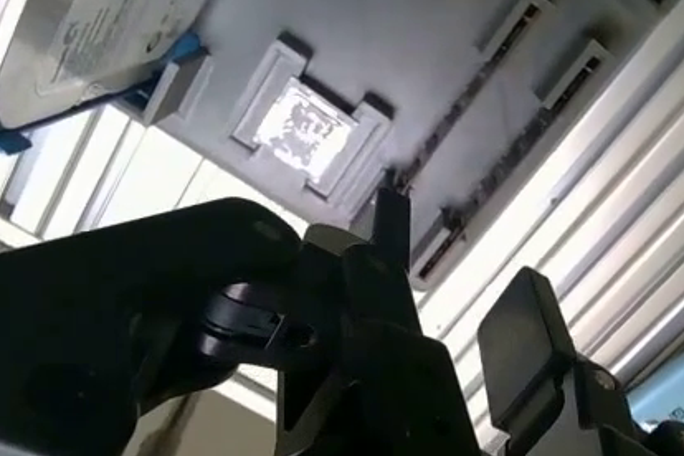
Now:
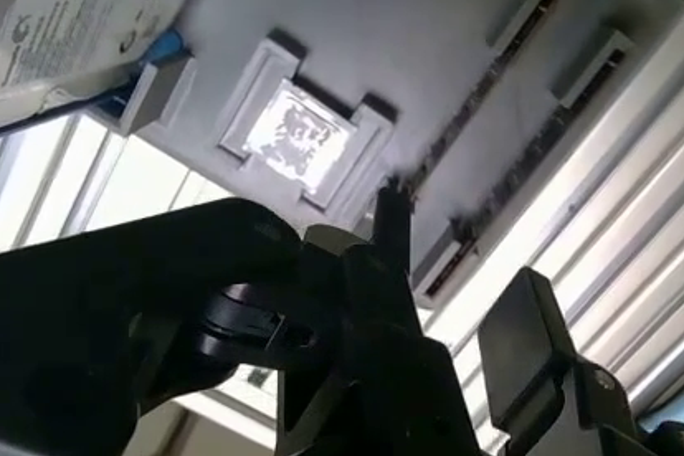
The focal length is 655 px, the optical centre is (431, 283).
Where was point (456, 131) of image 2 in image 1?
[448, 128]
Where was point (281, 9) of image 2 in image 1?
[290, 13]
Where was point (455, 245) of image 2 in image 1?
[445, 232]
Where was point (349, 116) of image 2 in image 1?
[351, 112]
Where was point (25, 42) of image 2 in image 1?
[73, 44]
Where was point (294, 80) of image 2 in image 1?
[301, 78]
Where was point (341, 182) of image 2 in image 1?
[342, 172]
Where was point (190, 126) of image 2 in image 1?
[206, 118]
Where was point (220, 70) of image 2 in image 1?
[234, 68]
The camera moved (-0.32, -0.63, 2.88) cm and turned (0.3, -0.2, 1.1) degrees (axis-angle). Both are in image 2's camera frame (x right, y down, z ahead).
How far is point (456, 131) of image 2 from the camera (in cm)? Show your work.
Match in image 1: (448, 128)
Lens distortion: small
Without the rotation = (448, 128) rotated by (-0.3, 0.2, -1.1) degrees = (447, 131)
Disparity in x = 447 - 456 = -9 px, too small to triangulate
Depth ≈ 29.2 cm
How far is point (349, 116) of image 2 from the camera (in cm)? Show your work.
Match in image 1: (351, 112)
Lens distortion: small
Without the rotation = (351, 112) rotated by (-0.3, 0.2, -1.1) degrees = (350, 117)
Disparity in x = 350 - 349 = 1 px, too small to triangulate
Depth ≈ 29.0 cm
